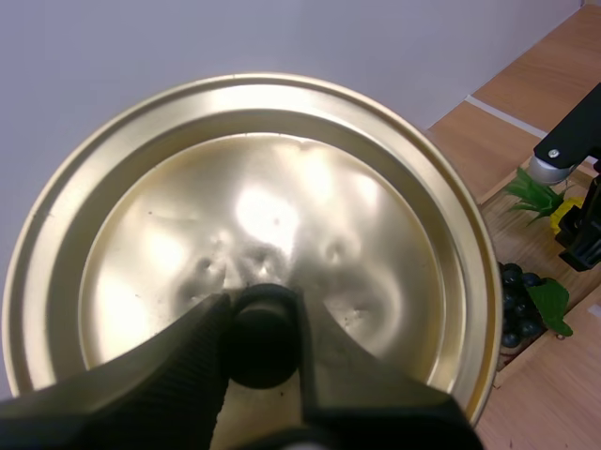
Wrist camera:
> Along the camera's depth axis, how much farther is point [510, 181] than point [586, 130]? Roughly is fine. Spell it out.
Nineteen centimetres.
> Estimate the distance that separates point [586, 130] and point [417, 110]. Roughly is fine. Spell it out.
Twenty-eight centimetres.
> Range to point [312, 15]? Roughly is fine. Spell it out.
Thirty-four centimetres.
